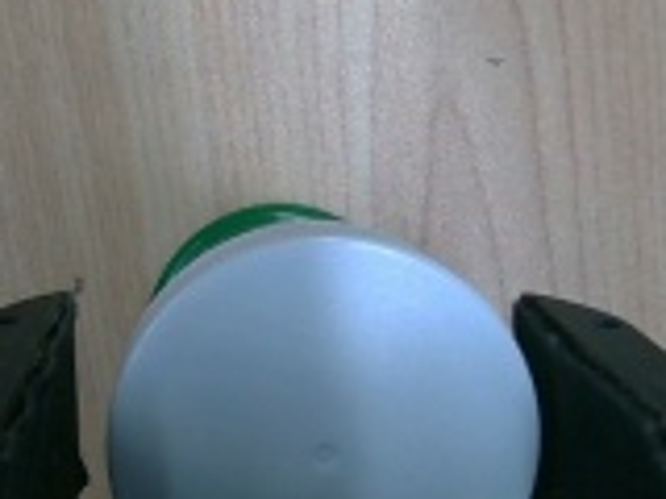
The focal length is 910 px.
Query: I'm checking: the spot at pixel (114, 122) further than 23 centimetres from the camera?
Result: No.
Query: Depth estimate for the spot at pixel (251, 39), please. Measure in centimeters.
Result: About 13.1 centimetres.
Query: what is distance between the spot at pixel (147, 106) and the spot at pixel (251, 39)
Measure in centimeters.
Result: About 1.8 centimetres.
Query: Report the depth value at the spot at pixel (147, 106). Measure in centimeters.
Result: About 13.0 centimetres.
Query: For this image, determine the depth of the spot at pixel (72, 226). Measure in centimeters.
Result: About 13.1 centimetres.
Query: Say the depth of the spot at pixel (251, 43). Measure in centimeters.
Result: About 13.1 centimetres.
